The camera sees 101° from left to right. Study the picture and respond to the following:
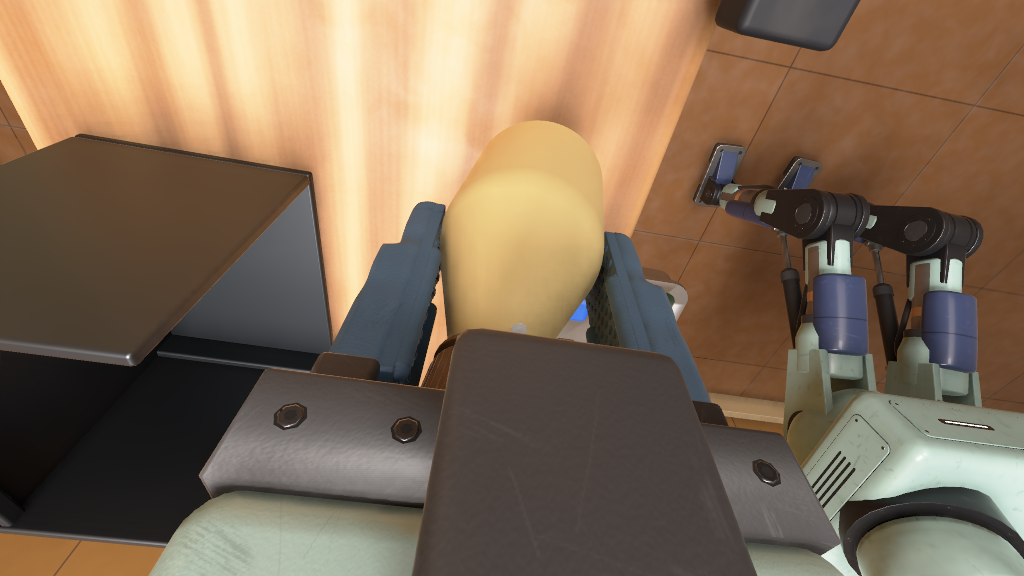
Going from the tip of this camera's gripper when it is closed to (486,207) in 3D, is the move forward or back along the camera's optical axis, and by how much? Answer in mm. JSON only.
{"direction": "back", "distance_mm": 38}

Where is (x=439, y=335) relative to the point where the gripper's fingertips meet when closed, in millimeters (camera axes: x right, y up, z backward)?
(-65, -55, -202)

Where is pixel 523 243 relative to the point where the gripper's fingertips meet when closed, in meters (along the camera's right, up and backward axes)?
(0.000, -0.003, 0.047)

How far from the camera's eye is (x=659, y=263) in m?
1.247

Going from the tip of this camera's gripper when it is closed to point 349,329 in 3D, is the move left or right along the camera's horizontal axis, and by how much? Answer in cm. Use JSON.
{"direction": "left", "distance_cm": 3.9}

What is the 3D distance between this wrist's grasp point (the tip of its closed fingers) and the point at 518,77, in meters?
0.128

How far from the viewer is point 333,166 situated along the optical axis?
10.60 inches

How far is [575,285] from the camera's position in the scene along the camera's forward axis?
0.389 ft

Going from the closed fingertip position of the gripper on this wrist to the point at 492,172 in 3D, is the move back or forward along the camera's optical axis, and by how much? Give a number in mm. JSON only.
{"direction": "back", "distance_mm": 27}

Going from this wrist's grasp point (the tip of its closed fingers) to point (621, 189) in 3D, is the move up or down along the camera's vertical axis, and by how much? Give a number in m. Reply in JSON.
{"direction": "up", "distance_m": 0.050}

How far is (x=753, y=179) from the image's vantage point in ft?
3.544

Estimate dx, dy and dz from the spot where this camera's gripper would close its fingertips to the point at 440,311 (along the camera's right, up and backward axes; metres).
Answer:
(-0.061, -0.033, -0.186)

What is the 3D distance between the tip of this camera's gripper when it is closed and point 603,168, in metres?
0.135

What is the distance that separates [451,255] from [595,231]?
0.045 m

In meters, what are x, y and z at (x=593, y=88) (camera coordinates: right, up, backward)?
(0.046, 0.112, -0.237)

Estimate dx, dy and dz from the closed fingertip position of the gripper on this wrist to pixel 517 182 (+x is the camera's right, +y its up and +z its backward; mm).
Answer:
(-1, 17, 34)

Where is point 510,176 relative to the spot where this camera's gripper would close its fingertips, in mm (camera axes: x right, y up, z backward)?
(-3, 19, 32)

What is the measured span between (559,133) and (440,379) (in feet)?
0.370

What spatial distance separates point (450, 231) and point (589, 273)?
0.044 metres

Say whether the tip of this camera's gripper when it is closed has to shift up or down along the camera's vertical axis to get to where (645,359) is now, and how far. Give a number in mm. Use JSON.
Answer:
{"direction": "down", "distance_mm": 24}
